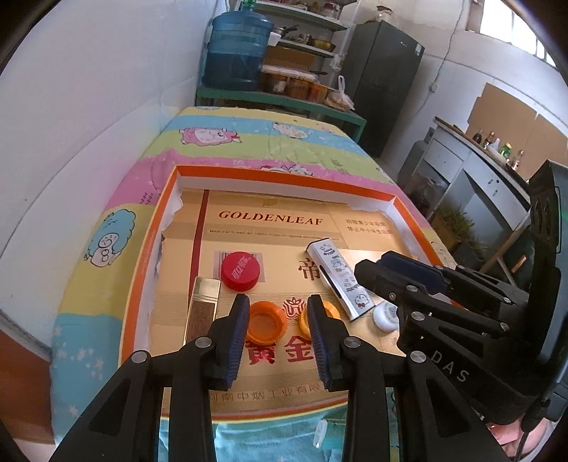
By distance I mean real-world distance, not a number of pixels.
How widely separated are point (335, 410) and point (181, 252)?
169 mm

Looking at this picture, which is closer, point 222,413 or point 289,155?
point 222,413

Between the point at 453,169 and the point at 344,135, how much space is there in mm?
953

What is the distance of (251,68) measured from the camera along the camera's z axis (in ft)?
2.375

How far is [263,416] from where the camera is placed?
10.0cm

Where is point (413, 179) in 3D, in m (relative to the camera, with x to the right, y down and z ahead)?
(0.977, -0.467, 1.330)

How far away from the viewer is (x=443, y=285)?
0.121 metres

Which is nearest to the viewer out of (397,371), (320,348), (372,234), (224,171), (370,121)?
(397,371)

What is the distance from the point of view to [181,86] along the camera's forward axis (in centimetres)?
45.1

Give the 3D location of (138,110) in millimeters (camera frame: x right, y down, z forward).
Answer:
(-217, -205, 240)

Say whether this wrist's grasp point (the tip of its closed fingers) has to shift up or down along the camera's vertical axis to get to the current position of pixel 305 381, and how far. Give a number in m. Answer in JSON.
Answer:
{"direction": "down", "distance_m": 0.060}

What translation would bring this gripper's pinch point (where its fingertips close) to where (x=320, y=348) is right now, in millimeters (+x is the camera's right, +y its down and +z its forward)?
(17, 9, -47)

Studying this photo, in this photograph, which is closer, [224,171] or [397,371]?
[397,371]

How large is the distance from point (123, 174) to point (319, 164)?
12.62 inches

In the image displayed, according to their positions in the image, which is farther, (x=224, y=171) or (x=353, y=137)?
(x=353, y=137)

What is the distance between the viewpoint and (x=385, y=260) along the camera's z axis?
0.158 m

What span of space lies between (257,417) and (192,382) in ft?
0.239

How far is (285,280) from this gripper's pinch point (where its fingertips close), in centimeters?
4.8

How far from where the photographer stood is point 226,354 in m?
0.073

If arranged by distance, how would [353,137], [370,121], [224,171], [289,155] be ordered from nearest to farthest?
[224,171], [289,155], [353,137], [370,121]

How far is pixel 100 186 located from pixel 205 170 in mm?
129

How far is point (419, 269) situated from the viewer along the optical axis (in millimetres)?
136

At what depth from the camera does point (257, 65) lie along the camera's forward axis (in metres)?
0.728

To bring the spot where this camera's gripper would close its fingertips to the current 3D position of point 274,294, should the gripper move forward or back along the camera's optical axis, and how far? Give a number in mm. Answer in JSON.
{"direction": "forward", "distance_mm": 38}

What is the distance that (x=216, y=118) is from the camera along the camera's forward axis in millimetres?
457

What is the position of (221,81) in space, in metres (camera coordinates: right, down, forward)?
(-0.248, -0.689, 0.725)

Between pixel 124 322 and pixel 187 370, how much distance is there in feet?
0.222
